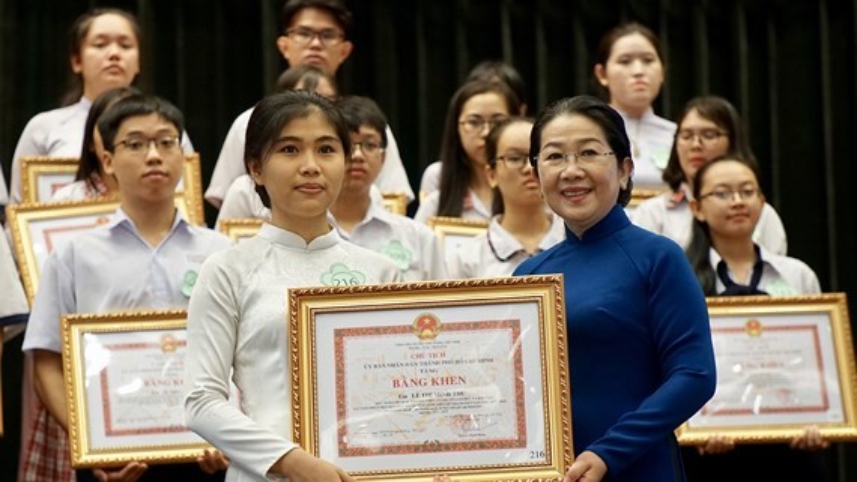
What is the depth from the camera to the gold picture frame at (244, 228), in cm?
819.8
